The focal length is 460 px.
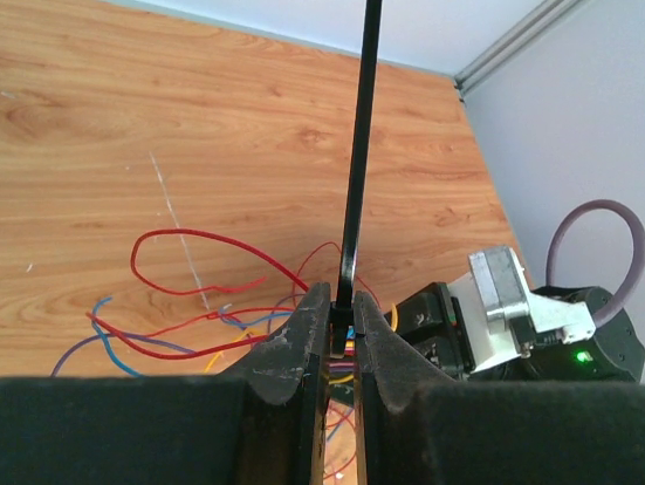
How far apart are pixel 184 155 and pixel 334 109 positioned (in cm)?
23.9

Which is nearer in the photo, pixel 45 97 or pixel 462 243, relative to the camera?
pixel 45 97

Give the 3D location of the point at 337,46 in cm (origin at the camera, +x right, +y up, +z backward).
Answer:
(2.4, 30.6, -70.9)

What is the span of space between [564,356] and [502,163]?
633 mm

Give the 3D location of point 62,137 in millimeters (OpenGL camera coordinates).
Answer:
(-236, 95, -423)

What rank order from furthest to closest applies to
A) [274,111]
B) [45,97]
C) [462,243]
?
1. [462,243]
2. [274,111]
3. [45,97]

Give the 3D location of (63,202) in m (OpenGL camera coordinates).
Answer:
(-0.224, 0.035, -0.403)

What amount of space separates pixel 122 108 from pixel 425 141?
44.8 cm

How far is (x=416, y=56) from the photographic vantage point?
2.610ft

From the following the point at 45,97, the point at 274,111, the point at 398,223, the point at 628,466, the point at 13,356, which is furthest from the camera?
the point at 398,223

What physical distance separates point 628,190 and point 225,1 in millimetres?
641

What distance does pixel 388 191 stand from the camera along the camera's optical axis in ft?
2.070

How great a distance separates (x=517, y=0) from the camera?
719 mm

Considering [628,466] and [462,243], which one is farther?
[462,243]

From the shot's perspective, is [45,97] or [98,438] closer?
[98,438]

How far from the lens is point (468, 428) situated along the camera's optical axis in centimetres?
3.2

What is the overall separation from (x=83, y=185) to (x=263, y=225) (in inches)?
6.96

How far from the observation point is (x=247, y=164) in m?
0.521

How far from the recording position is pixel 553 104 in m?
0.759

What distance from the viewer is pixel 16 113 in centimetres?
40.9

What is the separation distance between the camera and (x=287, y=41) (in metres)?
0.634

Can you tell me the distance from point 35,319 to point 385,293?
0.360m

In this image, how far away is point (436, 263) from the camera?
2.065ft
